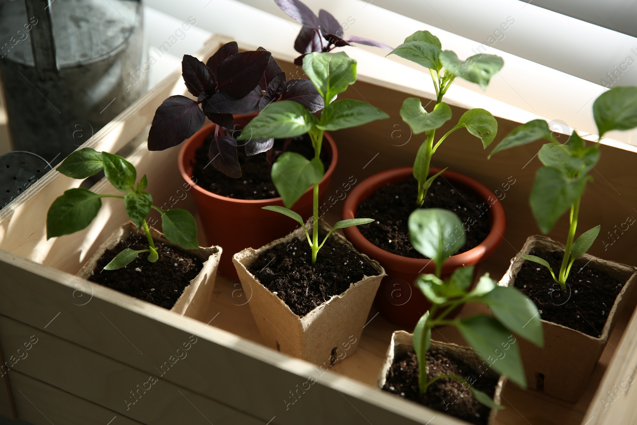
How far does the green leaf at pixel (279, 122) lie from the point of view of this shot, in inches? From where the picture was taken, the green leaf at pixel (279, 122) is about 19.9 inches away.
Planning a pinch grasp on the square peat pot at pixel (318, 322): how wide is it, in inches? The breadth of the square peat pot at pixel (318, 322) is about 3.7 inches.
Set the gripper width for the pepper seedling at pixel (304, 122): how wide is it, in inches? The physical width of the pepper seedling at pixel (304, 122) comes out to 3.4 inches.
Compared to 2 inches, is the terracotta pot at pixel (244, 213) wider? yes
